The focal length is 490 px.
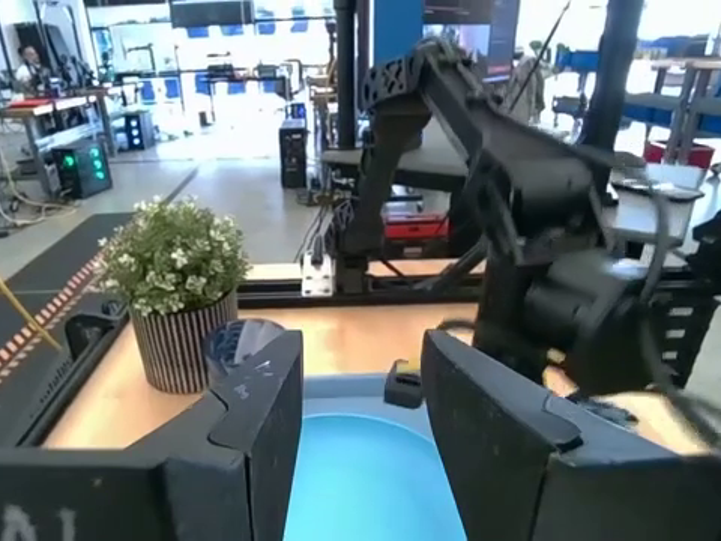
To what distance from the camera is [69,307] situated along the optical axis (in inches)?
91.67

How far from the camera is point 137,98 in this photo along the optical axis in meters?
4.95

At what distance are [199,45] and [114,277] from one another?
5.05 m

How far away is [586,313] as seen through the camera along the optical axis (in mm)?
304

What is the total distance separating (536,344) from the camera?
34.6 cm

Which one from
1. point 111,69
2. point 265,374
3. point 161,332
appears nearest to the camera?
point 265,374

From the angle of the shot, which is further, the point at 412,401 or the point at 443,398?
the point at 412,401

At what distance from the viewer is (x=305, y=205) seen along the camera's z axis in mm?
3770

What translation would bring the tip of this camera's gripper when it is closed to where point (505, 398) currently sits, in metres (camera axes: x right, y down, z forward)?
(0.021, -0.001, -0.036)

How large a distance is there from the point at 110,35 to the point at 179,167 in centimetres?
146.8

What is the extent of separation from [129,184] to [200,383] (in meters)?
4.38

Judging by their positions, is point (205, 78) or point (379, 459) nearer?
point (379, 459)

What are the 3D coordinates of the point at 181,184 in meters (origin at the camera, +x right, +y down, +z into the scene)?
(-1.662, -0.797, 4.359)

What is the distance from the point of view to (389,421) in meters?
0.52

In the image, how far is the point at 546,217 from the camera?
345mm

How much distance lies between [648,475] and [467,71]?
45.1 cm

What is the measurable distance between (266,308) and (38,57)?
15.780ft

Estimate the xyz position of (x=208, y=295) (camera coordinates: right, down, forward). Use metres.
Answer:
(-0.174, 0.028, 0.538)

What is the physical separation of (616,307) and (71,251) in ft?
11.02

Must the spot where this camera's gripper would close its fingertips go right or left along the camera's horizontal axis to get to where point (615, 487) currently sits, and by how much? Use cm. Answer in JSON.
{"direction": "right", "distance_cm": 2.4}

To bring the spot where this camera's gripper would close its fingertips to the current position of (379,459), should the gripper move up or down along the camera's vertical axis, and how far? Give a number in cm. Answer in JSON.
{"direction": "down", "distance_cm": 16.9}

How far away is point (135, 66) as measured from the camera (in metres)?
4.81

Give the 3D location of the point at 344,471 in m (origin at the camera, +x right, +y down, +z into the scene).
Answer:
(-0.016, 0.196, 0.472)

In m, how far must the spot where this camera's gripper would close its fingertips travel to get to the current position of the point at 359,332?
0.61

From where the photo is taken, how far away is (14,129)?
12.034 ft

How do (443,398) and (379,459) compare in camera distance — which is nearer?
(443,398)

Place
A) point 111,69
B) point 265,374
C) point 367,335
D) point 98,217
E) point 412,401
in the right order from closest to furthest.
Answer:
1. point 265,374
2. point 412,401
3. point 367,335
4. point 98,217
5. point 111,69
